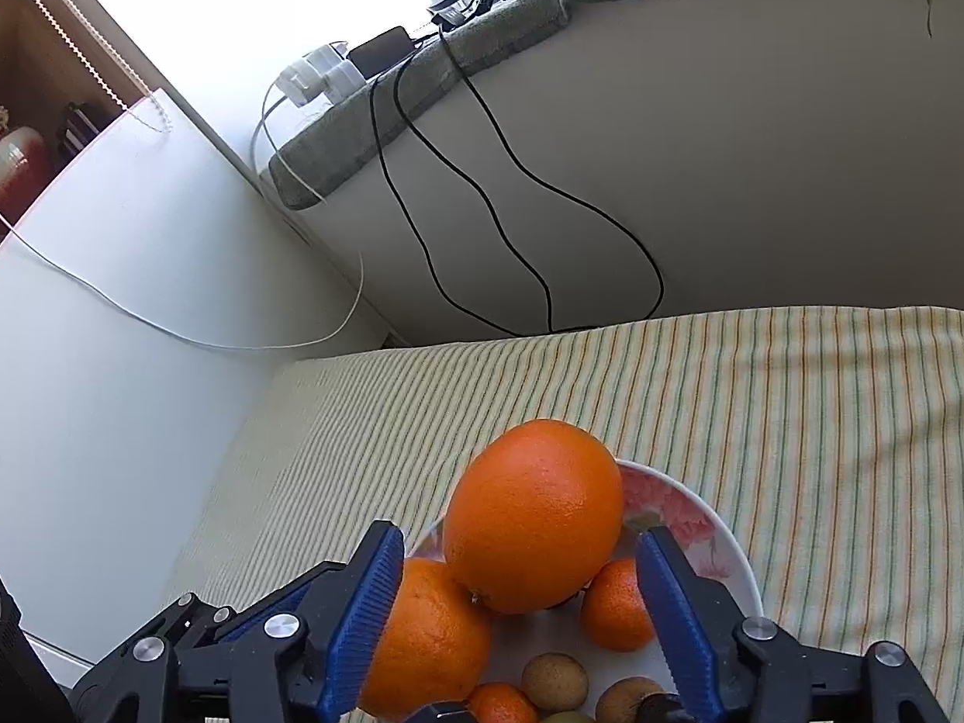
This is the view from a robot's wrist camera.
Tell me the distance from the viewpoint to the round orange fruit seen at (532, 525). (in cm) 14.7 cm.
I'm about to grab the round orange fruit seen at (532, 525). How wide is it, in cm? 6.8 cm.
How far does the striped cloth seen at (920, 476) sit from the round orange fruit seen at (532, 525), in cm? 16.5 cm.
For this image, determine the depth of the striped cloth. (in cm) 14.6 cm.
